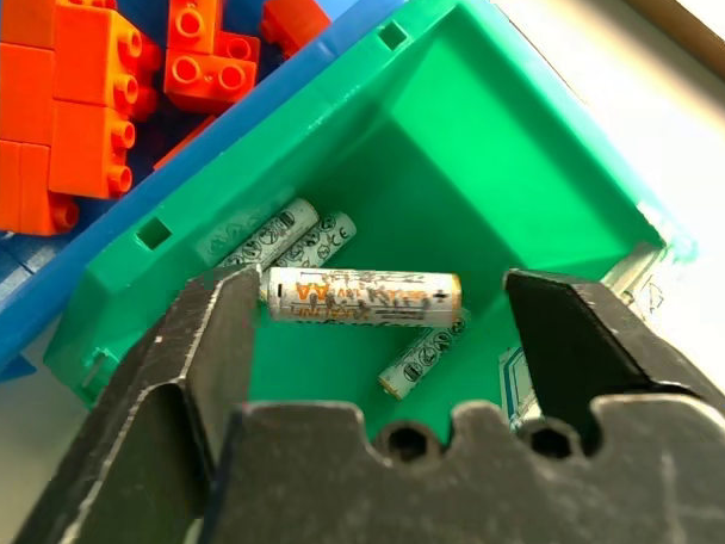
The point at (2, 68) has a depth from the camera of 14.4 cm.
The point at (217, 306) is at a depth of 7.2 cm.
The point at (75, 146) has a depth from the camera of 15.0 cm.
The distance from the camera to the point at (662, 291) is 14.1 cm.
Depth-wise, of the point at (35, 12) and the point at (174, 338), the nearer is the point at (174, 338).
